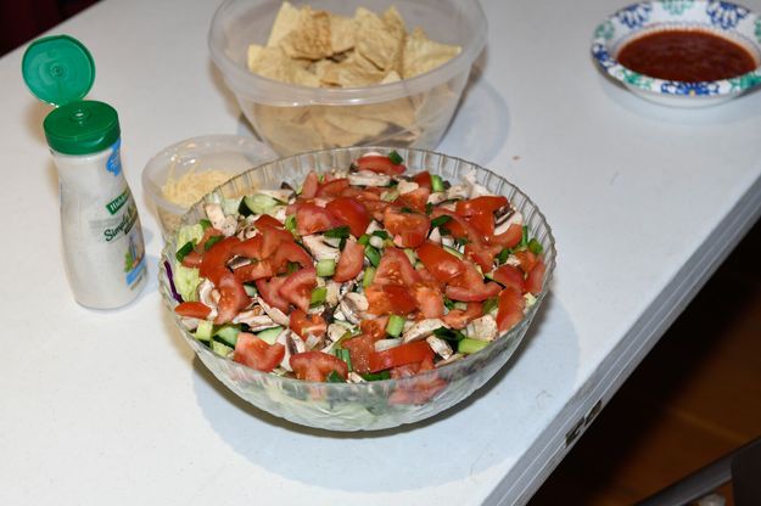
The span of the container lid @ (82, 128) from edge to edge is 51 millimetres.
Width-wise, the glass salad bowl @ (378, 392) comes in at 236 millimetres.
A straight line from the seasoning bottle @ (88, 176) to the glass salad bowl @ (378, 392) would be 271 millimetres long.
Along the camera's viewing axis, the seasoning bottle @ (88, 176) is 1048 millimetres out.
